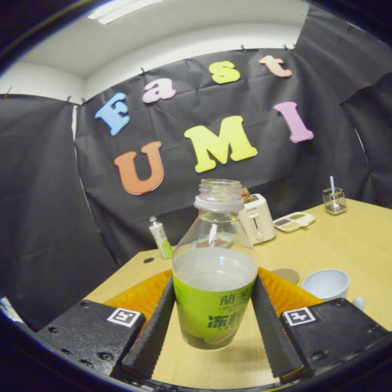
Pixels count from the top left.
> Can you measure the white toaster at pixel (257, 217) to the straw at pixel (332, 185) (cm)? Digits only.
39
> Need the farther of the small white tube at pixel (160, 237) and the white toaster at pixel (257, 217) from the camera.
small white tube
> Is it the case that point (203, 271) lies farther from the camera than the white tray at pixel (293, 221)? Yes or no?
no
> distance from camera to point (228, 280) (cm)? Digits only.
10
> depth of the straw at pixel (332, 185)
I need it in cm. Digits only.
57
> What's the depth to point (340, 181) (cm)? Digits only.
75
